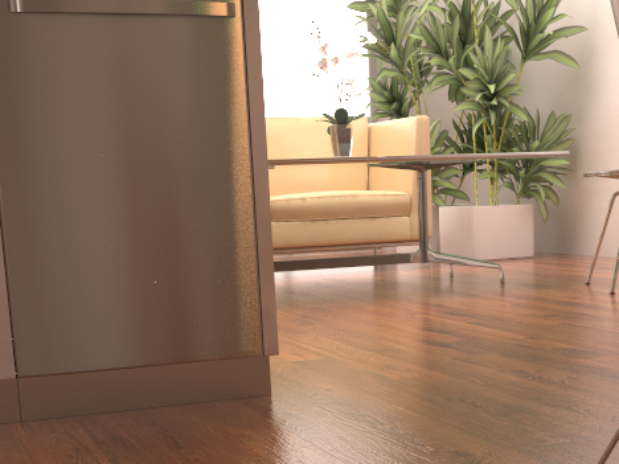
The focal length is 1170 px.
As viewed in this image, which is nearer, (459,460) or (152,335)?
(459,460)

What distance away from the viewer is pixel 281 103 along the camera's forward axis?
793 cm

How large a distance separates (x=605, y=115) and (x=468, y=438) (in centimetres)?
486

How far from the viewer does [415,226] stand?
20.5 feet

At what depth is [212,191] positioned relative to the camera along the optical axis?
2.52 meters

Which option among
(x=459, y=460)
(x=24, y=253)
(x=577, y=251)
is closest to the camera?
(x=459, y=460)

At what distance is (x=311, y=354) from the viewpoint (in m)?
3.20

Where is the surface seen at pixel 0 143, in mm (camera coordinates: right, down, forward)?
(-601, -166, 2387)

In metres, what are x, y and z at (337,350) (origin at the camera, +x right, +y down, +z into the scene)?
(0.08, 0.33, 3.25)

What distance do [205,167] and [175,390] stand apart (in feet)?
1.57

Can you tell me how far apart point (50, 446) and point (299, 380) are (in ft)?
2.53

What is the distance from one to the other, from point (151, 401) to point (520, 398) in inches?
31.0

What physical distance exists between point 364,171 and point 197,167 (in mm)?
4314

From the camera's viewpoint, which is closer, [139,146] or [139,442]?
[139,442]

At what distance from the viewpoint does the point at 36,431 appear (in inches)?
90.8

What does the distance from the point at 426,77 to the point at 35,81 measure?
534 centimetres

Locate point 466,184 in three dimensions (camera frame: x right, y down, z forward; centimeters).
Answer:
(110, -33, 826)

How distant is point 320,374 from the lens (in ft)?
9.34

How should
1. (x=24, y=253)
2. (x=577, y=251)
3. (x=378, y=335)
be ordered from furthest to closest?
(x=577, y=251)
(x=378, y=335)
(x=24, y=253)

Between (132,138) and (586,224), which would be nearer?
(132,138)

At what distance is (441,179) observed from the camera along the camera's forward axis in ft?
23.8

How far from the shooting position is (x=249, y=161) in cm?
255

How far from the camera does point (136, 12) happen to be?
2448 millimetres
